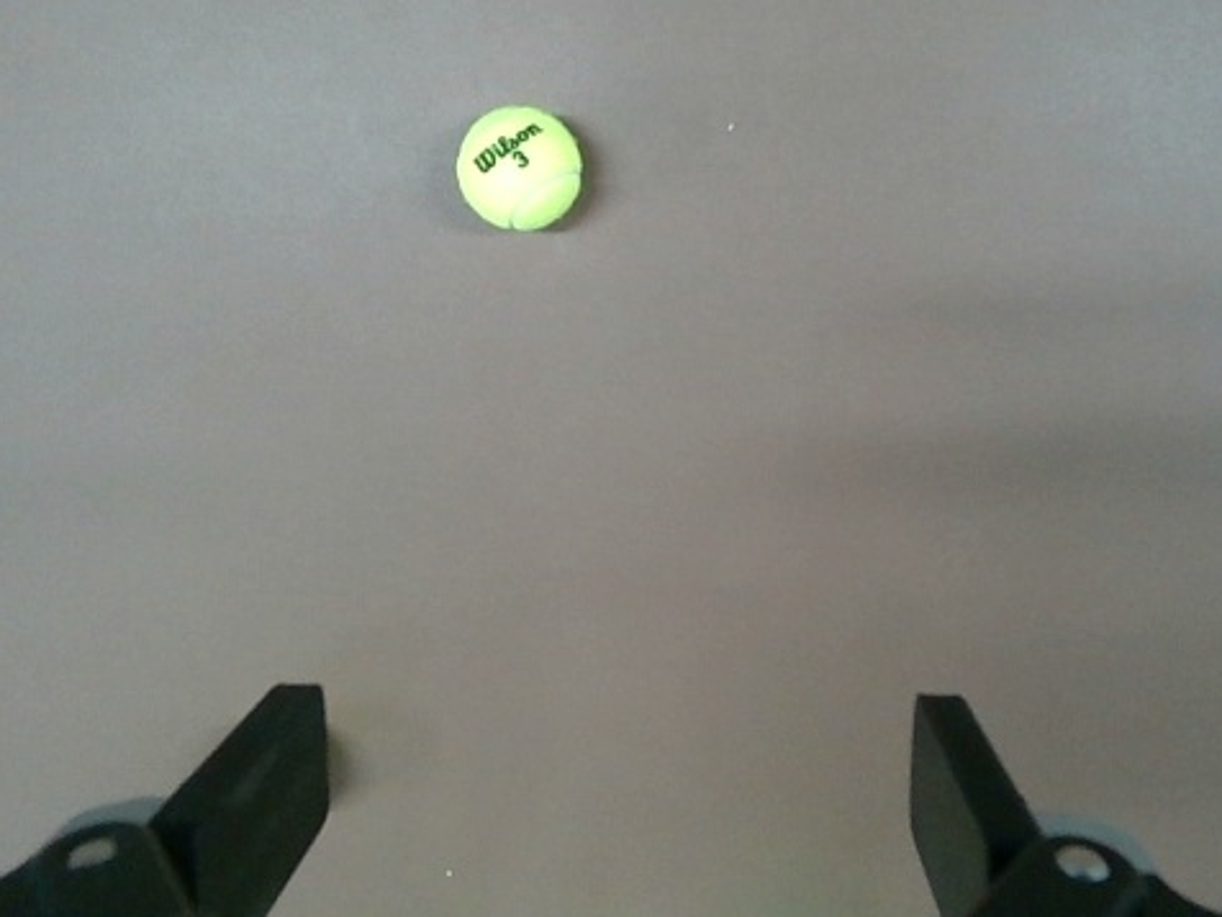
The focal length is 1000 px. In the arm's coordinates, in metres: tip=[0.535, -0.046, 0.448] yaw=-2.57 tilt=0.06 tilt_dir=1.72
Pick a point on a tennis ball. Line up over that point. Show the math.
Tennis ball: at (517, 155)
Spot straight below the gripper: (683, 372)
Gap right in the picture ≈ -0.086 m
Gap up in the picture ≈ 0.128 m
Picture right, in the arm's axes = (cos(yaw), sin(yaw)) = (cos(-2.57), sin(-2.57)) = (-0.841, -0.541)
Picture up, in the arm's axes = (-sin(yaw), cos(yaw)) = (0.541, -0.841)
Move = gap right · picture right + gap up · picture up = -0.086 · (-0.841, -0.541) + 0.128 · (0.541, -0.841) = (0.142, -0.061) m
Target = tip + move = (0.535, -0.046) + (0.142, -0.061) = (0.677, -0.107) m
Length of the move = √(0.142² + (-0.061)²) = 0.155 m
Lined up to begin with (within 0.02 m)? 0.155 ≥ 0.02, so no
